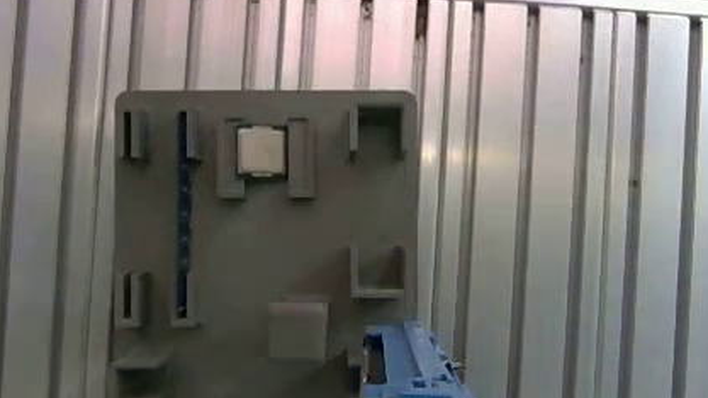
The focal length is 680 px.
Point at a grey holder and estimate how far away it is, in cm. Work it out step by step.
Location: (269, 204)
Opposite edges: (117, 247), (415, 253)
Apparent size = √((415 - 117)² + (253 - 247)²) = 298 px
True size ≈ 20.6 cm
Depth = focal length · true size / apparent size = 680 · 20.6 / 298 = 47.0 cm
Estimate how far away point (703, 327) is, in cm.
48.4
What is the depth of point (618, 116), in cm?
48.6
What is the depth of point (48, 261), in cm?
46.5
